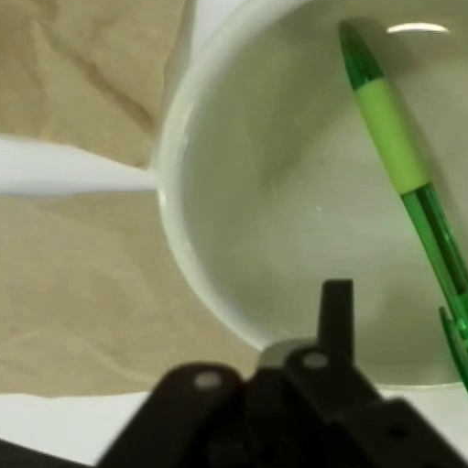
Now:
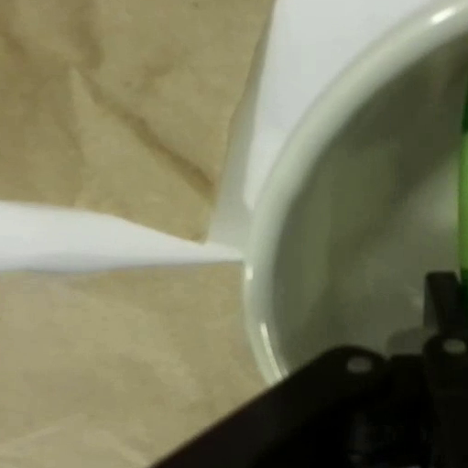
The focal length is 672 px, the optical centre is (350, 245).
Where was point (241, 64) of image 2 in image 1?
[173, 18]
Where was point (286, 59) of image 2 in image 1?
[212, 14]
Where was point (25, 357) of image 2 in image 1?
[7, 270]
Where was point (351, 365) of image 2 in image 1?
on the gripper
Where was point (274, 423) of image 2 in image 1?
on the gripper
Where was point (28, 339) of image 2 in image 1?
[9, 254]
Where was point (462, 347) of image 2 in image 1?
on the gripper
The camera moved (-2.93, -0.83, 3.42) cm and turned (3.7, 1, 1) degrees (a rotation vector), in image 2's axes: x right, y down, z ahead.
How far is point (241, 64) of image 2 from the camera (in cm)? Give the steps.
In image 1: (173, 18)
Lens distortion: small
Corrected for the turn = (173, 18) rotated by (-3.7, -1, -1) degrees = (160, 68)
Disparity in x = 160 - 241 = -81 px
Pixels from centre = 160 - 350 = -190 px
Depth = (focal length * move right - pixels from centre * move ahead) / disparity = (672 * (-2.93) - (-190) * 3.42) / (-81) = (-1968.96 - (-649.8)) / (-81) = -1319.16 / (-81) = 16.3 cm
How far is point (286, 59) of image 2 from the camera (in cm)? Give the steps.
In image 1: (212, 14)
Lens distortion: small
Corrected for the turn = (212, 14) rotated by (-3.7, -1, -1) degrees = (199, 63)
Disparity in x = 199 - 286 = -87 px
Pixels from centre = 199 - 350 = -151 px
Depth = (focal length * move right - pixels from centre * move ahead) / disparity = (672 * (-2.93) - (-151) * 3.42) / (-87) = (-1968.96 - (-516.42)) / (-87) = -1452.54 / (-87) = 16.7 cm
